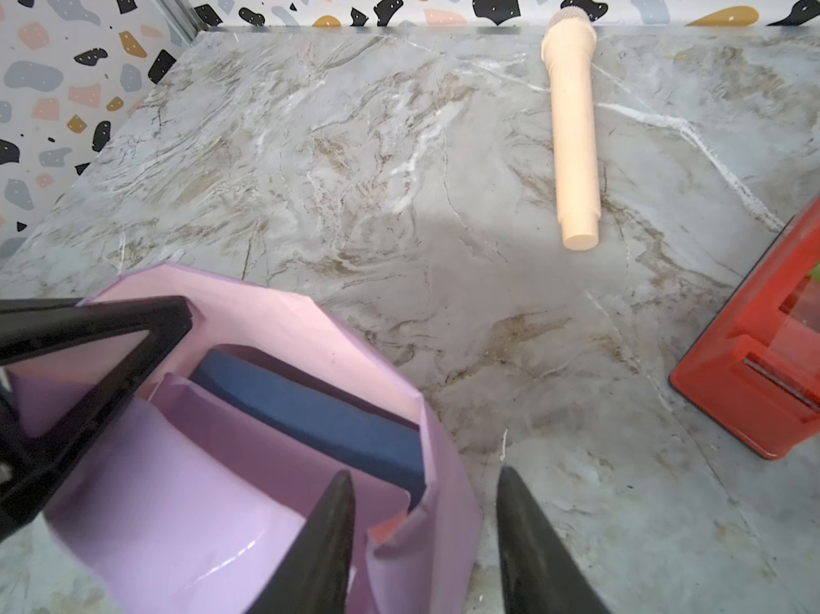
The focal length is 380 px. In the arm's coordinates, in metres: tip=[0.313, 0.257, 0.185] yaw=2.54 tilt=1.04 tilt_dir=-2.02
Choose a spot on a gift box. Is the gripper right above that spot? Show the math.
Gift box: pixel (313, 404)
Where the gripper would land: (429, 490)
Offset right in the picture ~ -0.054 m
Offset up in the picture ~ 0.031 m
Picture right, in the arm's axes = (cos(yaw), sin(yaw)) = (cos(2.54), sin(2.54)) = (-0.824, 0.566)
Picture up, in the arm's axes = (-sin(yaw), cos(yaw)) = (-0.566, -0.824)
Move = offset right * picture right + offset up * picture up = -0.054 * (-0.824, 0.566) + 0.031 * (-0.566, -0.824) = (0.027, -0.056) m
Target = tip + move = (0.313, 0.257) + (0.027, -0.056) = (0.340, 0.201) m
Length of the move = sqrt(0.027**2 + (-0.056)**2) = 0.062 m
Lined up (within 0.02 m)? 0.062 >= 0.02, so no
